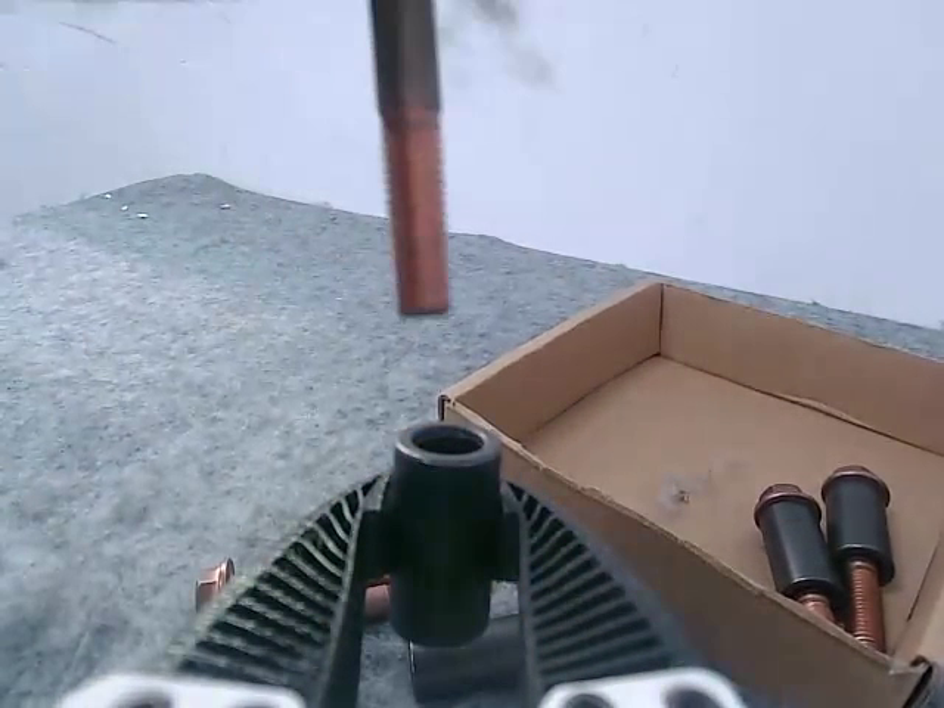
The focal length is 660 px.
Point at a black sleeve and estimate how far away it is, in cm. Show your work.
Pixel: (441, 534)
Endpoints: (441, 422), (441, 643)
Span in the image = 643 - 422 = 221 px
Real span ~ 3.8 cm
Distance from the camera = focal length * real span / span in the image = 660 * 3.8 / 221 = 11.3 cm
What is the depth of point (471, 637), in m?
0.116
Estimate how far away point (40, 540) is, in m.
0.225
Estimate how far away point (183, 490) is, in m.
0.248
